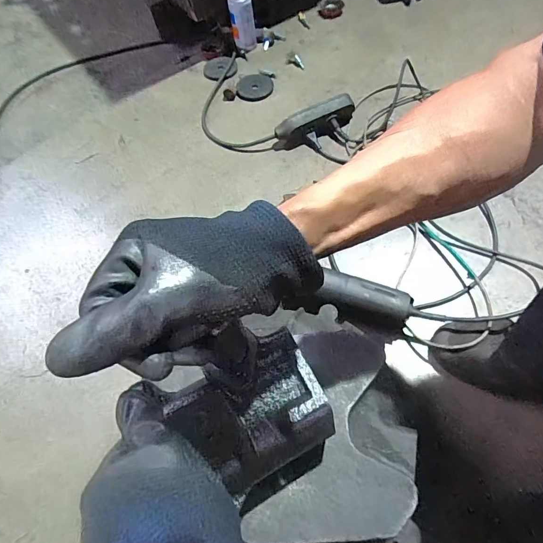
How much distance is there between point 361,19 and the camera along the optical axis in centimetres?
99.7

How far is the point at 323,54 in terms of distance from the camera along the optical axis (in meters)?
0.942

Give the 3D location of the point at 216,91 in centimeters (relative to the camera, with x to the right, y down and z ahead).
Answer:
(-13.1, -43.5, 88.4)

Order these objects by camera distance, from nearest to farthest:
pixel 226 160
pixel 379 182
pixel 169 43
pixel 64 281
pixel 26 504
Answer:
1. pixel 379 182
2. pixel 26 504
3. pixel 64 281
4. pixel 226 160
5. pixel 169 43

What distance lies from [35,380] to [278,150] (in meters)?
0.595

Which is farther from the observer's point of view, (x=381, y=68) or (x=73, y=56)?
(x=73, y=56)

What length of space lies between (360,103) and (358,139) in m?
0.121

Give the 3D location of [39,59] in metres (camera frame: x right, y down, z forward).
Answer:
(-0.663, -0.612, 1.082)

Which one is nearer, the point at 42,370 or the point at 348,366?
the point at 348,366

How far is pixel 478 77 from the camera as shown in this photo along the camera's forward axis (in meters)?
0.249

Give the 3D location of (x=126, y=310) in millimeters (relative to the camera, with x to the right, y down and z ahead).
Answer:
(-67, 17, 183)

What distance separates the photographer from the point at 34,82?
1.013 meters

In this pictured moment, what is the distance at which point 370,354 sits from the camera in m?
0.403

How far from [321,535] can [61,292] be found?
576mm

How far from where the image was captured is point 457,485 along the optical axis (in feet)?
1.699

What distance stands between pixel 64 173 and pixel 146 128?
0.663ft

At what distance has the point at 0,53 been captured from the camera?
3.645 ft

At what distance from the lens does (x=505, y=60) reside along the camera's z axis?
0.798 ft

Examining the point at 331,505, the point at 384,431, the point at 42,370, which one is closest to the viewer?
the point at 331,505

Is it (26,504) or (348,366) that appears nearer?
(348,366)

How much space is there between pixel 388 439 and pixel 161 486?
0.796 ft

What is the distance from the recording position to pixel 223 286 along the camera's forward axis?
19.9cm

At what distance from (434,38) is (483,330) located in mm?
824
